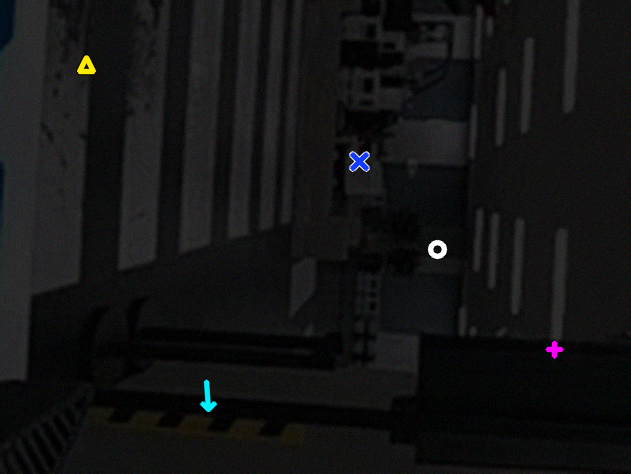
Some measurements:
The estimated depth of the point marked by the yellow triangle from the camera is 2.3 metres.
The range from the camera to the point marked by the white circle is 13.1 metres.
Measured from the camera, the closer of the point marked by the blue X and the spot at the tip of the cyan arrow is the spot at the tip of the cyan arrow.
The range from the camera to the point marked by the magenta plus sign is 1.8 metres.
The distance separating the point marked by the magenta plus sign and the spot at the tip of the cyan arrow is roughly 0.9 metres.
